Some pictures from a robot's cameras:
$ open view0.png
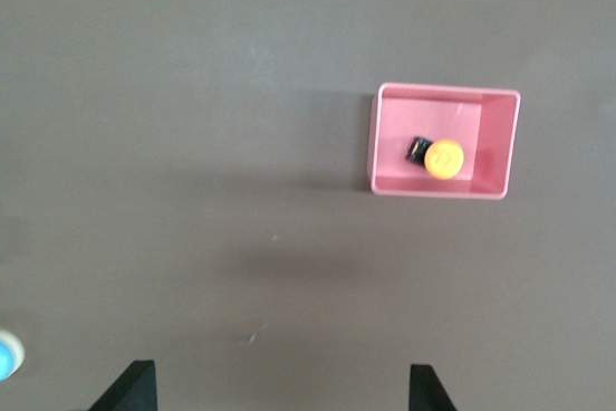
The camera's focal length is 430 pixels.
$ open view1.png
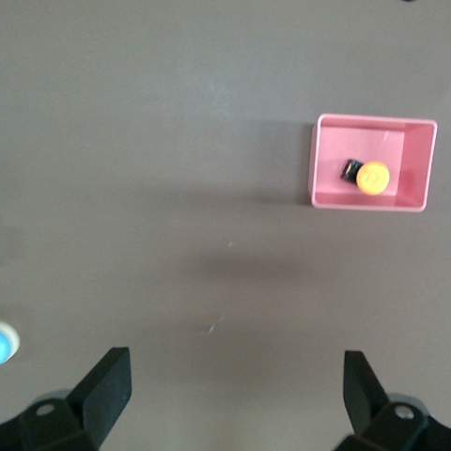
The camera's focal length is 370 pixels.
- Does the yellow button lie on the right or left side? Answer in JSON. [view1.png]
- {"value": "right"}
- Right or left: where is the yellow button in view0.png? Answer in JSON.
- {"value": "right"}
